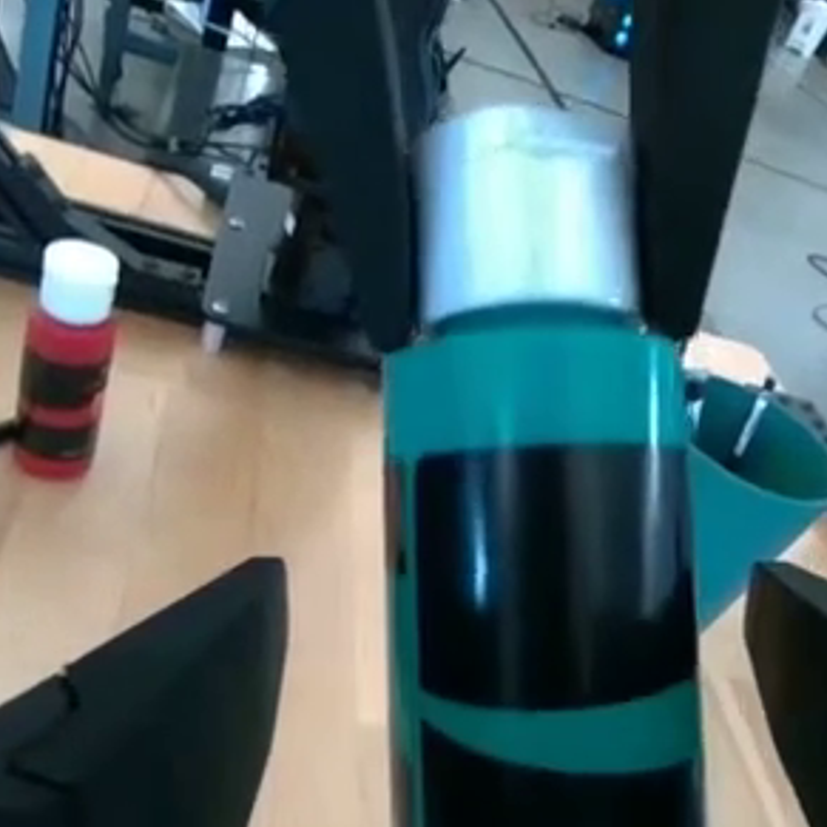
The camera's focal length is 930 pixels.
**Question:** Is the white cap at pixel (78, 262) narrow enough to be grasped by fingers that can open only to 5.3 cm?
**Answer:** yes

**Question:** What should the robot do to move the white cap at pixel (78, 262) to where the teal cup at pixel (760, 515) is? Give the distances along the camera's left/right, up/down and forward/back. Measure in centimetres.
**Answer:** 25.9 cm to the right, 9.6 cm down and 0.9 cm forward

